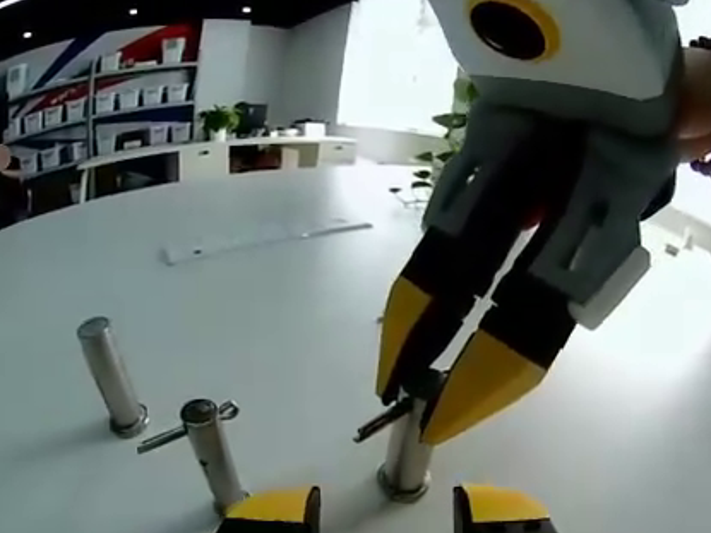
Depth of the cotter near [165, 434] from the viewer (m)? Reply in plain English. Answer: The estimated depth of the cotter near [165, 434] from the camera is 0.10 m.
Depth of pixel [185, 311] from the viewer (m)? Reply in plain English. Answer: The estimated depth of pixel [185, 311] from the camera is 0.28 m.
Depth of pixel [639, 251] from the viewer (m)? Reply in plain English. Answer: The estimated depth of pixel [639, 251] from the camera is 0.08 m.
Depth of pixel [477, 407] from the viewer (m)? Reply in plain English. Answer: The estimated depth of pixel [477, 407] from the camera is 0.10 m.
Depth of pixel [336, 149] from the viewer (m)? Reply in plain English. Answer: The estimated depth of pixel [336, 149] from the camera is 3.41 m.
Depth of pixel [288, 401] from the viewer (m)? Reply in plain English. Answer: The estimated depth of pixel [288, 401] from the camera is 0.20 m.
